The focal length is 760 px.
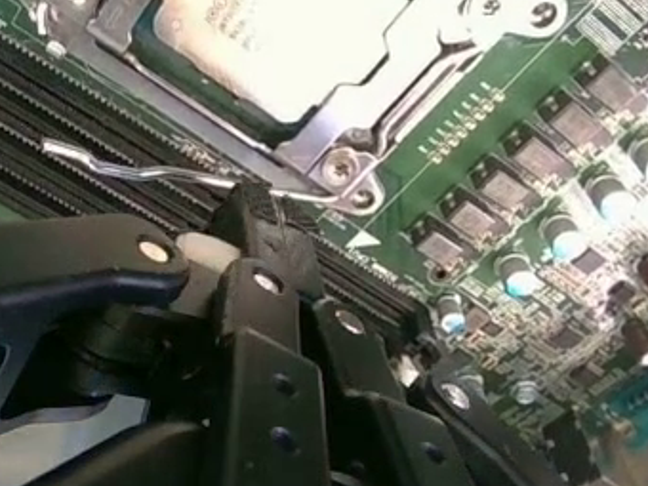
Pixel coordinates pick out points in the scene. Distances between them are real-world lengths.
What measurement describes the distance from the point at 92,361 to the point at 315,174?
0.285 ft

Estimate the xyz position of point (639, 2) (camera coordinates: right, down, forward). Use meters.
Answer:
(0.064, -0.049, 0.168)

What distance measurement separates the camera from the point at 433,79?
0.168 meters

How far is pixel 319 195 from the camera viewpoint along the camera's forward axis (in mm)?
186

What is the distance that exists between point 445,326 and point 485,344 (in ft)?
0.073

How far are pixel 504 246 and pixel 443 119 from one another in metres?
0.041

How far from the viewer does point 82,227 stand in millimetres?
104

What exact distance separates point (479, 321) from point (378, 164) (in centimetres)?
5.6

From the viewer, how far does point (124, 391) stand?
0.107 metres

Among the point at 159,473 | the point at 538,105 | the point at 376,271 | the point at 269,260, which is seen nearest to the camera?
the point at 159,473

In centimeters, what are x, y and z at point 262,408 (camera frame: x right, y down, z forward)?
(-0.7, 1.9, 8.5)

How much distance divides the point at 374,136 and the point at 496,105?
2.8cm

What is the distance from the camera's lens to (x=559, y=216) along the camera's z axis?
0.640 ft

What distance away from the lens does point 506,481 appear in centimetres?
10.7

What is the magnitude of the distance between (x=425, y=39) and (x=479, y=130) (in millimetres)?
29

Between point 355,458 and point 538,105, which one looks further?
point 538,105

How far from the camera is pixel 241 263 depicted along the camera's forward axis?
121mm

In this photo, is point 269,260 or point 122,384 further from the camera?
point 269,260

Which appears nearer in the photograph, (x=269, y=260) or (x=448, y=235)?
(x=269, y=260)

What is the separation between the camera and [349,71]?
0.164 m

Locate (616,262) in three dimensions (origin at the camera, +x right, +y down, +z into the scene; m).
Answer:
(0.074, 0.005, 0.206)

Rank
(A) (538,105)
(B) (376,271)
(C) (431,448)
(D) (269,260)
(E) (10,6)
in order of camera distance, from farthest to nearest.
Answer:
(B) (376,271), (A) (538,105), (E) (10,6), (D) (269,260), (C) (431,448)

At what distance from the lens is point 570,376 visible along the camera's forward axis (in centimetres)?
22.8
